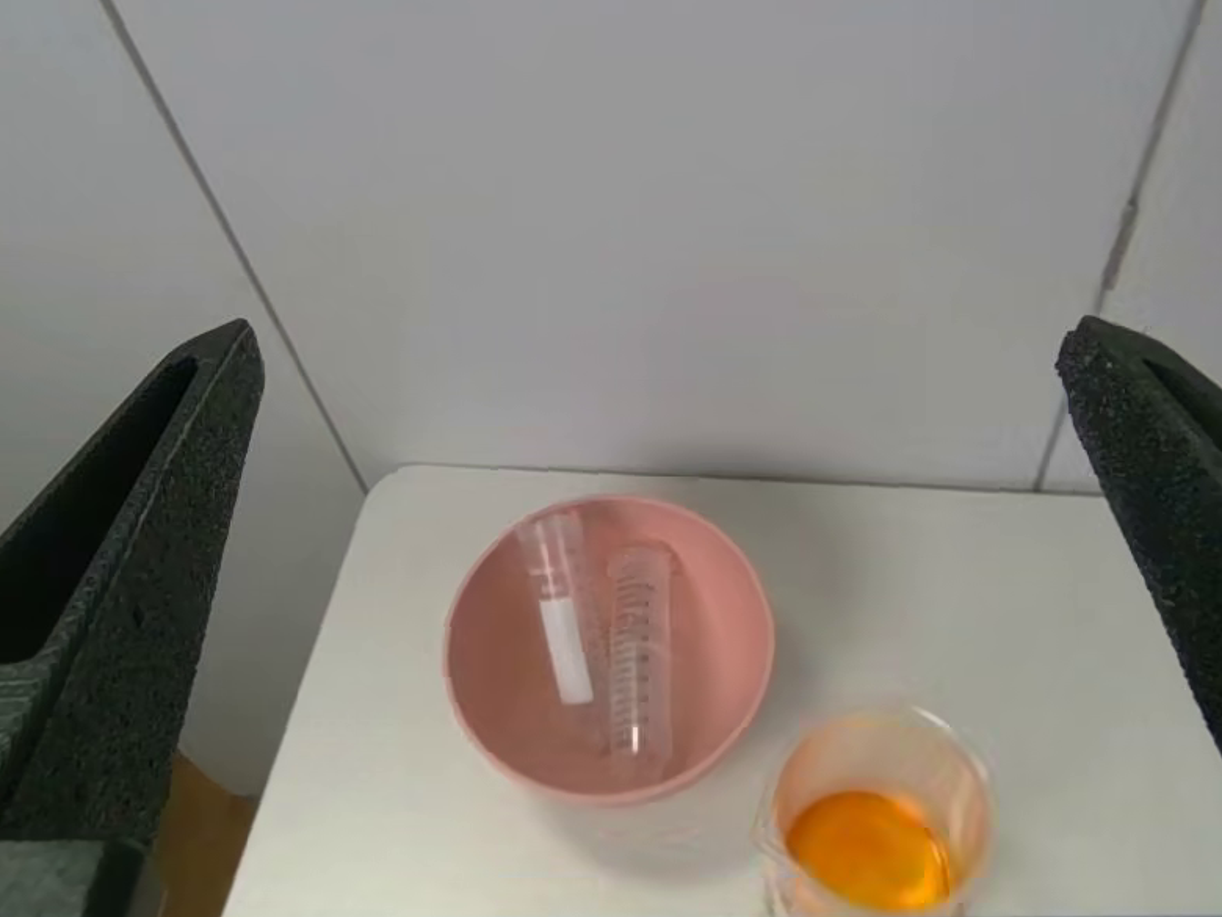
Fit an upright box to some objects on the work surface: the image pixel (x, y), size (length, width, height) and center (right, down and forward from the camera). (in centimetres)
- pink bowl: [500, 682]; [14.9, 12.8, 6.8]; [0.0, 9.8, 50.5] cm

